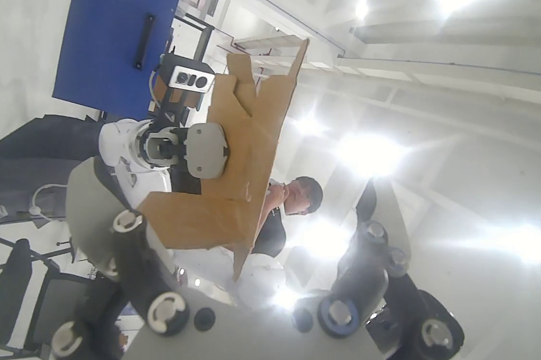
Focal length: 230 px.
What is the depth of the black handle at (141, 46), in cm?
55.7
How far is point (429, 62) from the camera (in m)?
4.679
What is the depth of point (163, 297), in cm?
6.0
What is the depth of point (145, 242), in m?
0.076
